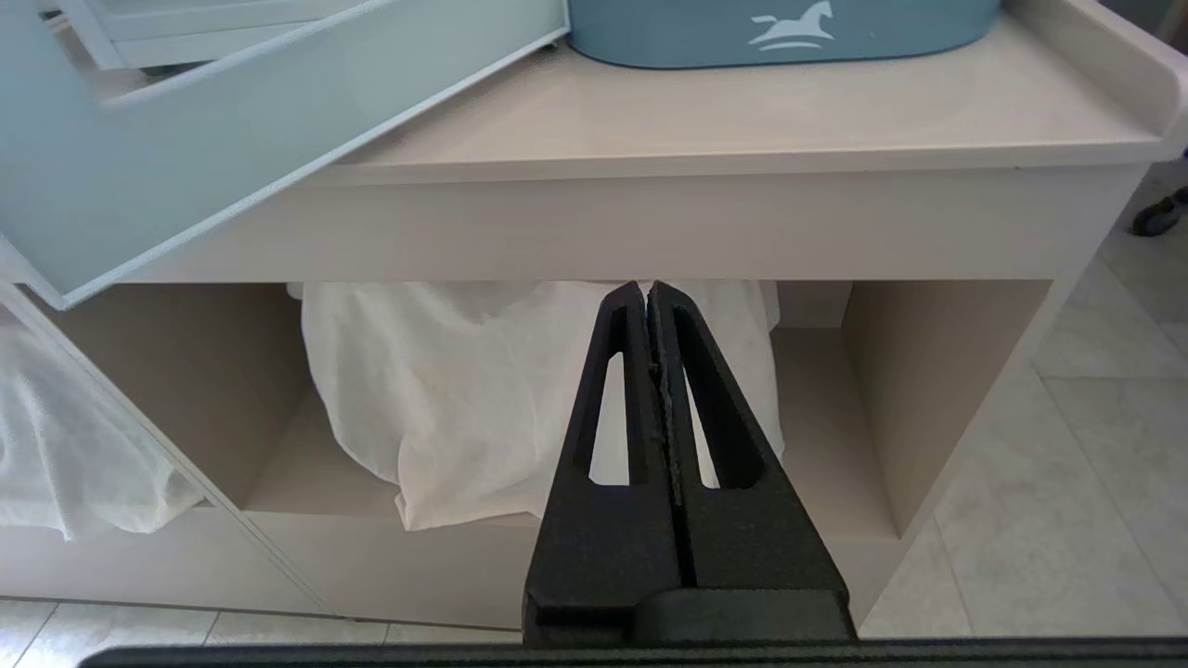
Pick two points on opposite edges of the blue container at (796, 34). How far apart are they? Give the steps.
Physical size ≈ 30.0 cm
Endpoints: (572, 34), (986, 34)
Apparent size = 986 - 572 = 414 px
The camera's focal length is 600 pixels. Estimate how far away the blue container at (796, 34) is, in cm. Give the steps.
Depth = focal length · physical size / apparent size = 600 · 30.0 / 414 = 43.5 cm
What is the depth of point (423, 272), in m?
0.443
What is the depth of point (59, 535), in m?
0.886
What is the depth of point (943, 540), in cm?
108.9
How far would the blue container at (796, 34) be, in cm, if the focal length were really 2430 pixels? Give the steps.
Depth = focal length · physical size / apparent size = 2430 · 30.0 / 414 = 176.1 cm
